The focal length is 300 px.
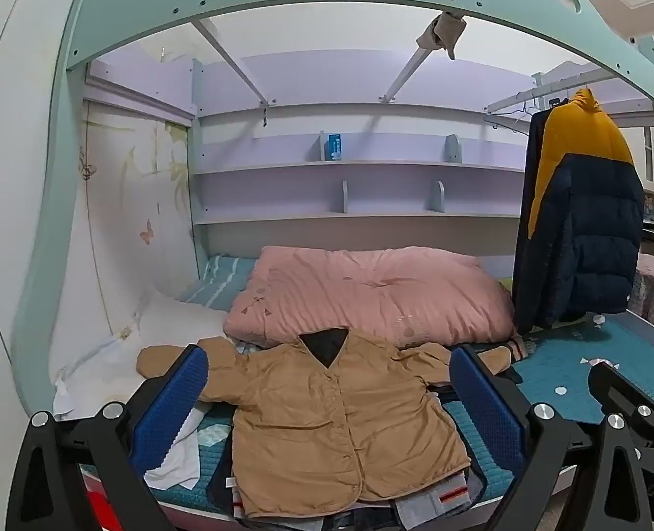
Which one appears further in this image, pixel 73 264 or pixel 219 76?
pixel 219 76

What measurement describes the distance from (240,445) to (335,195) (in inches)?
44.66

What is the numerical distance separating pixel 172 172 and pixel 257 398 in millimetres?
1027

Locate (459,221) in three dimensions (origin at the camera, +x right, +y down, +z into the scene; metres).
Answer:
(0.656, -0.217, 1.384)

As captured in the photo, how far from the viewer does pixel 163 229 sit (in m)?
1.094

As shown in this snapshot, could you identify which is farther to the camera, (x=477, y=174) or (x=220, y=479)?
(x=477, y=174)

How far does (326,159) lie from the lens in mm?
1310

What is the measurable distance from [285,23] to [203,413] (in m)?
1.644

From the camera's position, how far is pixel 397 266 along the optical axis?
1055 millimetres

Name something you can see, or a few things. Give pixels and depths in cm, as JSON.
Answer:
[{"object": "white pillow", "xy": [158, 334], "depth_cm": 82.0}, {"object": "pink quilt", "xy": [379, 290], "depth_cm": 96.7}, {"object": "tan buttoned jacket", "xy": [330, 418], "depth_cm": 60.8}]

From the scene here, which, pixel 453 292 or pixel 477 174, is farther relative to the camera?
pixel 477 174

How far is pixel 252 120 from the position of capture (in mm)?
1321

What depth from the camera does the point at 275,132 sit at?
134.2cm

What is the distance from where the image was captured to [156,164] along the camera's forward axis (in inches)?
39.45

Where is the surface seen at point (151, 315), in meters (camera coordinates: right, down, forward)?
(-0.596, 0.170, 0.886)

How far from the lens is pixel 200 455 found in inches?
19.39

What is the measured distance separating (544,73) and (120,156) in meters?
2.142

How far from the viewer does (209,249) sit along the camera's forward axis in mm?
1498
